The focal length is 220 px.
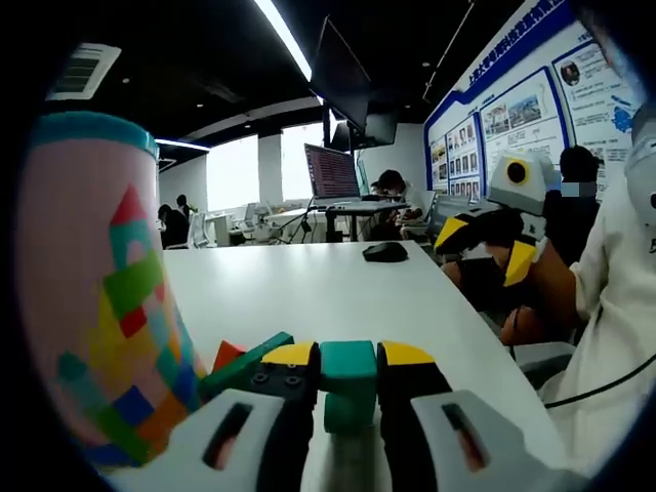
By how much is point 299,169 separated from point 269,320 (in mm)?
4680

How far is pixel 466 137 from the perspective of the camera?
2.083 m

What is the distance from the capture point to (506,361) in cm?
13.8

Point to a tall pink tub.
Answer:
(92, 297)

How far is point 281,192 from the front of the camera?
4.597 m

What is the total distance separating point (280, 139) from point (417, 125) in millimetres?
3098

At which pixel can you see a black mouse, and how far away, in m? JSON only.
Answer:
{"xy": [385, 251], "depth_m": 0.456}

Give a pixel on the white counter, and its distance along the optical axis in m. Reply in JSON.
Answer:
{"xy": [338, 287], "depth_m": 0.347}

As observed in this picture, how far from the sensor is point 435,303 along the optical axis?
0.268 m

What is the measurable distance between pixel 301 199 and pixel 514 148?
4109mm

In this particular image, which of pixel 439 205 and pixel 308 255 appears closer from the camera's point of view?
pixel 308 255

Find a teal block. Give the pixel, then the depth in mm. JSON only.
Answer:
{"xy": [350, 381], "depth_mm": 88}

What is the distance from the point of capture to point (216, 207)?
4.741m

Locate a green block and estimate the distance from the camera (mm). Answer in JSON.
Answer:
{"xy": [244, 361], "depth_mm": 138}

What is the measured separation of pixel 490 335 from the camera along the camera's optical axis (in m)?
0.181

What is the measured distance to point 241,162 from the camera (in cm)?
451.0

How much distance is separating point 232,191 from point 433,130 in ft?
15.280

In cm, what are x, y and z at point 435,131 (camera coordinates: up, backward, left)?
(210.2, -321.1, -166.2)

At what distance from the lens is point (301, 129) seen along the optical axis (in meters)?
4.296

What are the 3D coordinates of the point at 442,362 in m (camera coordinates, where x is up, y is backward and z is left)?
(-0.105, -0.163, -0.092)

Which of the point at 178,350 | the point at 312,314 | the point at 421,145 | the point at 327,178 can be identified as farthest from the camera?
the point at 421,145

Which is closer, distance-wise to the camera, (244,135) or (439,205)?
(439,205)
